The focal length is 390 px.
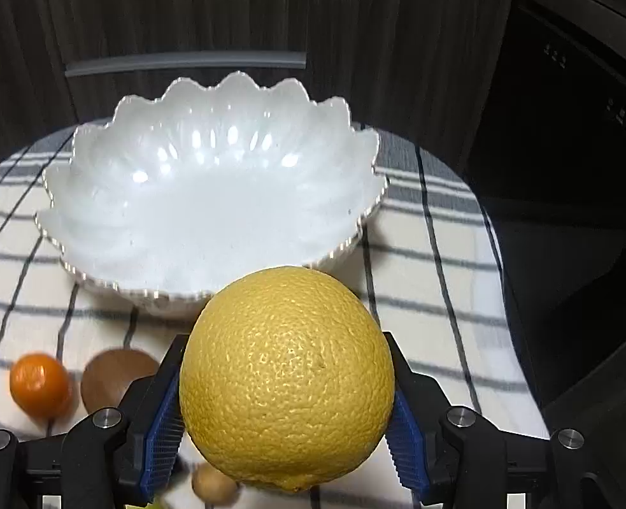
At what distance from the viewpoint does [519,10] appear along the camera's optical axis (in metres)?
0.554

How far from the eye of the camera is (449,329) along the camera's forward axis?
28.0 centimetres

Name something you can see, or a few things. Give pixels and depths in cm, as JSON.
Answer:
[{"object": "large yellow citrus fruit", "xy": [286, 377], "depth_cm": 7.5}, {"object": "brown kiwi", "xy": [114, 377], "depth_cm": 19.0}, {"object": "white scalloped bowl", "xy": [124, 157], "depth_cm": 34.8}]

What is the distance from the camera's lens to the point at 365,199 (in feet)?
0.965

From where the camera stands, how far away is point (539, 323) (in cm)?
57.0

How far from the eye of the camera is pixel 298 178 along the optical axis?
36.8cm

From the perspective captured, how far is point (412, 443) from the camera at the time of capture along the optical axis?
72 millimetres

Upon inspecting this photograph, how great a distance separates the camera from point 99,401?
0.599 feet

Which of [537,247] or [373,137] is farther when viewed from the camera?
[537,247]

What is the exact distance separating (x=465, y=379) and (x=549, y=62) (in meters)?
0.540

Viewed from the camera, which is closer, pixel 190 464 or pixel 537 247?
pixel 190 464

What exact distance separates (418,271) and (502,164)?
0.532 meters

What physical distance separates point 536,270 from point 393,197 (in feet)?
1.266

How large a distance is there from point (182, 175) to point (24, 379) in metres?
0.247

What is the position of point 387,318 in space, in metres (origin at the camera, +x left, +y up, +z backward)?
(-0.055, -0.048, -0.285)

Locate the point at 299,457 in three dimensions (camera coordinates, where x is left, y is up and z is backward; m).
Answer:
(0.002, -0.041, -0.072)

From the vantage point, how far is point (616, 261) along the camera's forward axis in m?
0.382

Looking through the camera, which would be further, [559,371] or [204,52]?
[204,52]
